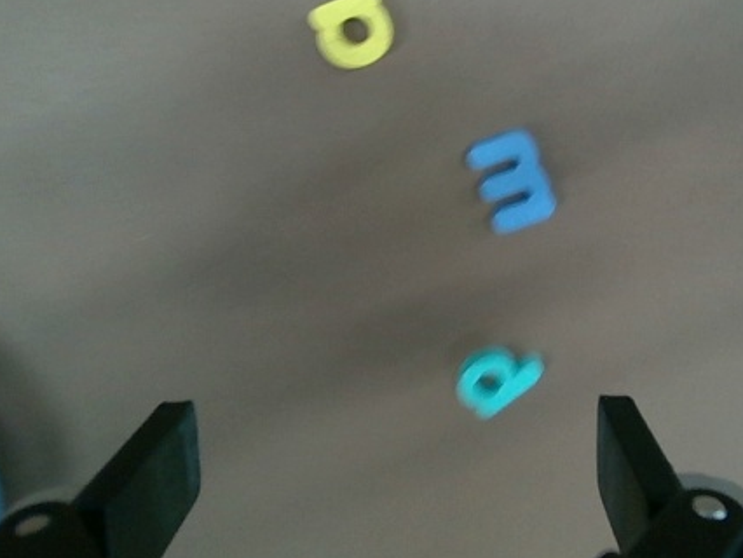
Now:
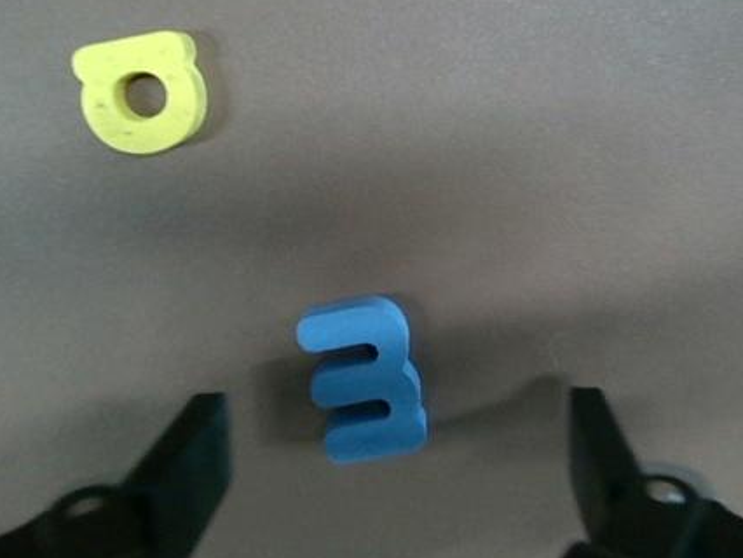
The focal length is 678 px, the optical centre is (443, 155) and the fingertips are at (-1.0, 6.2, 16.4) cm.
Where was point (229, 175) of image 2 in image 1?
[412, 70]
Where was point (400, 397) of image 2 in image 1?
[536, 187]
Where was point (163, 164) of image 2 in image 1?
[371, 71]
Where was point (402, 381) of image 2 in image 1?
[536, 178]
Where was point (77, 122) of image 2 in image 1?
[318, 54]
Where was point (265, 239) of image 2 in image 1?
[440, 105]
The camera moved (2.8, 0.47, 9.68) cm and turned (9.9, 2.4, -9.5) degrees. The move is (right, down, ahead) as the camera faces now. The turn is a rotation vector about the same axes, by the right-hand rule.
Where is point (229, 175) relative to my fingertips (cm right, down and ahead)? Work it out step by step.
Same point in image 1: (412, 70)
Lens distortion: small
Corrected for the turn = (412, 70) rotated by (-9.9, -2.4, 9.5) degrees = (389, 181)
Disparity in x = 389 − 229 = 160 px
Pixels from centre = 389 − 443 = -54 px
Depth = (focal length × move right − pixels from centre × move ahead) ÷ disparity = (678 × 2.8 − (-54) × 9.68) ÷ 160 = (1898.4 − (-522.72)) ÷ 160 = 2421.12 ÷ 160 = 15.1 cm
Right of the camera = (x − centre x) × depth ÷ focal length = (229 − 443) × 15.1 ÷ 678 = -4.8 cm
Down from the camera = (y − centre y) × depth ÷ focal length = (175 − 155) × 15.1 ÷ 678 = 0.4 cm
From the fingertips = (right, down, depth) − fingertips = (-4.8, 0.4, 15.1) − (-1.0, 6.2, 16.4) = (-3.8, -5.8, -1.3) cm
Between the fingers? no
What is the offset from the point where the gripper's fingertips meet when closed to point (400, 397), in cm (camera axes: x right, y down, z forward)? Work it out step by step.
Same point in image 1: (536, 187)
Lens distortion: small
Corrected for the turn = (536, 187) rotated by (-9.9, -2.4, 9.5) degrees = (493, 319)
Disparity in x = 493 − 400 = 93 px
Pixels from centre = 493 − 443 = 50 px
Depth = (focal length × move right − pixels from centre × move ahead) ÷ disparity = (678 × 2.8 − 50 × 9.68) ÷ 93 = (1898.4 − 484) ÷ 93 = 1414.4 ÷ 93 = 15.2 cm
Right of the camera = (x − centre x) × depth ÷ focal length = (400 − 443) × 15.2 ÷ 678 = -1.0 cm
Down from the camera = (y − centre y) × depth ÷ focal length = (397 − 155) × 15.2 ÷ 678 = 5.4 cm
From the fingertips = (right, down, depth) − fingertips = (-1.0, 5.4, 15.2) − (-1.0, 6.2, 16.4) = (0.0, -0.8, -1.2) cm
Between the fingers? yes
